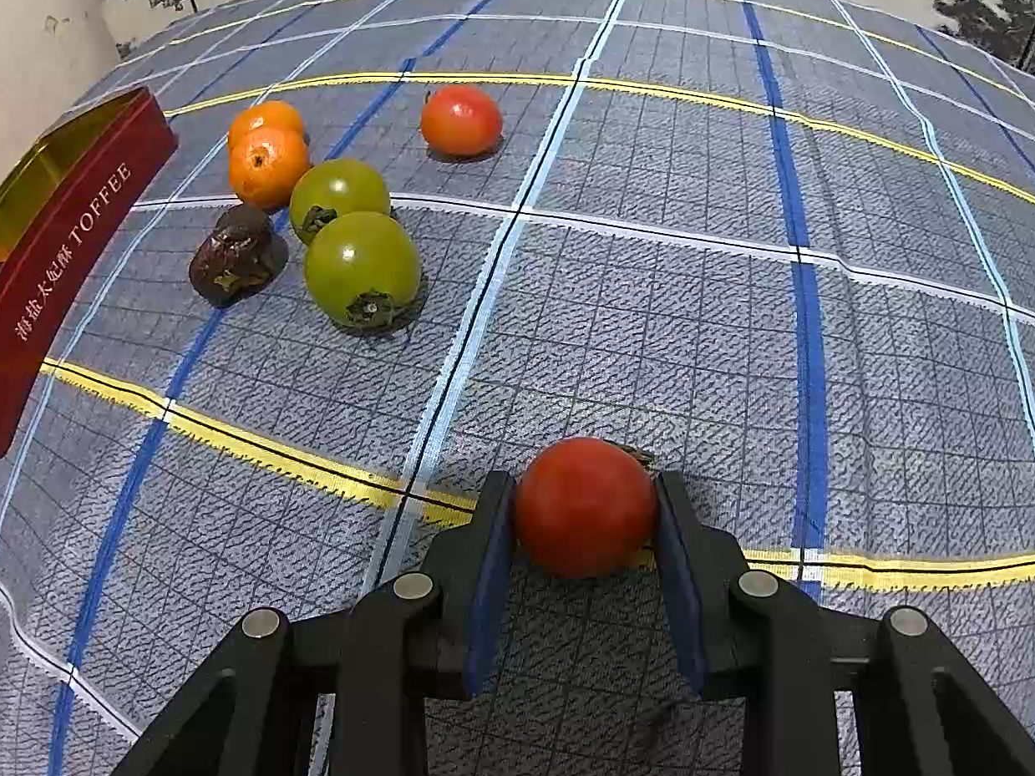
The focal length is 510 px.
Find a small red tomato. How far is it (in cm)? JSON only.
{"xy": [585, 504], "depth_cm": 10.1}
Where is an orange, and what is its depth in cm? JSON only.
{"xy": [274, 112], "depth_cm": 19.4}
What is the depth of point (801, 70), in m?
0.267
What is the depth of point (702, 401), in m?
0.143
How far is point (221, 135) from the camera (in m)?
0.240
